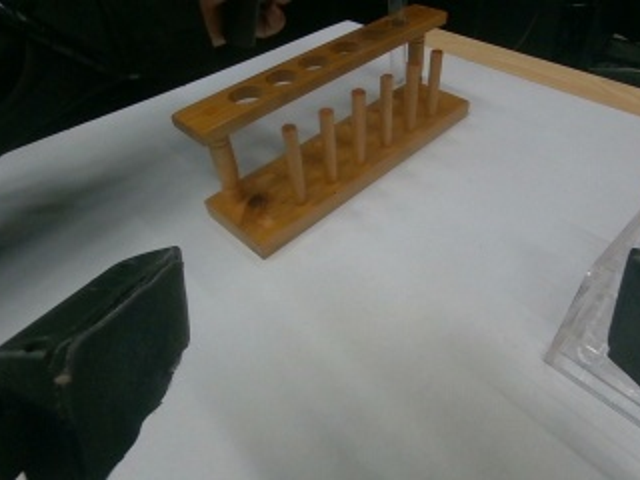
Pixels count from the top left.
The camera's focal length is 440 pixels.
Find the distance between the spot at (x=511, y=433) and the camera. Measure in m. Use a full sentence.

The spot at (x=511, y=433) is at a depth of 0.197 m.

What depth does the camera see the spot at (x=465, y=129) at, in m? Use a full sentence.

The depth of the spot at (x=465, y=129) is 0.378 m.

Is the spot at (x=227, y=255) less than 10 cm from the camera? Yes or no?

No.

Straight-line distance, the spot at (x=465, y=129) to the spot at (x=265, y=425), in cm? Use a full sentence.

A straight line from the spot at (x=465, y=129) to the spot at (x=265, y=425) would be 29.5 cm long.

